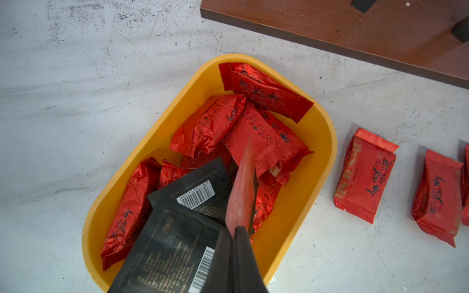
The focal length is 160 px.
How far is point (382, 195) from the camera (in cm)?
22.5
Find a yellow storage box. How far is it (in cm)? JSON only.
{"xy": [274, 236], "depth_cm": 16.3}
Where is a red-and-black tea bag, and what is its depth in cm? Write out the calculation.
Pixel: (246, 80)
Edges: (220, 69), (308, 110)
Apparent size = √((308 − 220)² + (110 − 69)²) = 97 px
Real size ≈ 10.5 cm
Distance from the camera = focal length × real size / apparent size = 160 × 10.5 / 97 = 17.3 cm
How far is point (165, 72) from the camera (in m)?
0.24
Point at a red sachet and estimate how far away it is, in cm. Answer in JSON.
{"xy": [134, 210], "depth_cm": 15.1}
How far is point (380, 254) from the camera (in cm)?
21.3
